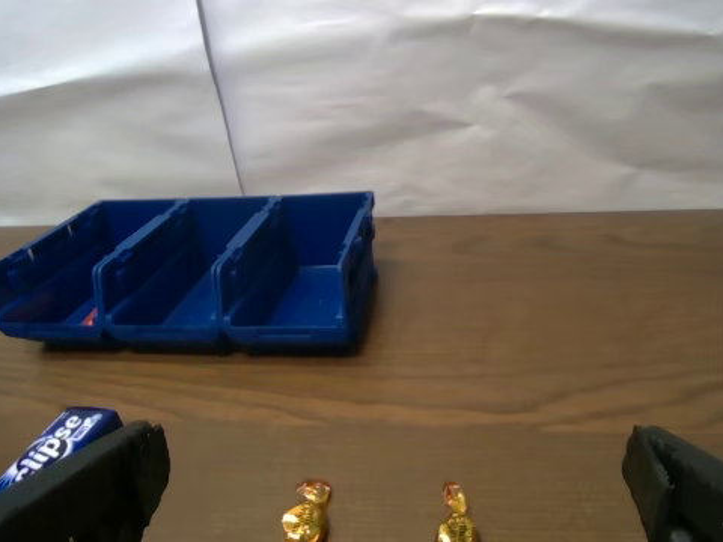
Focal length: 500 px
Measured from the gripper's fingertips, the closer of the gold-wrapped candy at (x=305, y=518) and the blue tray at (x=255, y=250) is the gold-wrapped candy.
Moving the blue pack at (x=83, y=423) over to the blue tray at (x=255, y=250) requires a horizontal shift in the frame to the right.
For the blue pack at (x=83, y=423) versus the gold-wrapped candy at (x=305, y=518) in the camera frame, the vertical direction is up.
